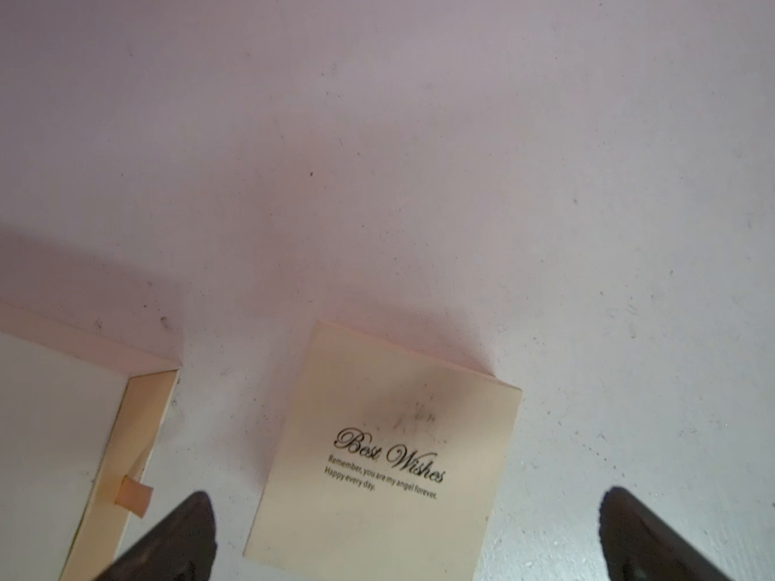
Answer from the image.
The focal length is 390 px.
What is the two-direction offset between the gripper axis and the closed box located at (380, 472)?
The sideways and vertical offset from the gripper's axis to the closed box located at (380, 472) is 8 mm left and 24 mm down.
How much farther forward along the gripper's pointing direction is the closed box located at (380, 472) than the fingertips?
The closed box located at (380, 472) is 32 mm ahead.
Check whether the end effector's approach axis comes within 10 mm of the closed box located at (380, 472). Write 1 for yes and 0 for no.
0
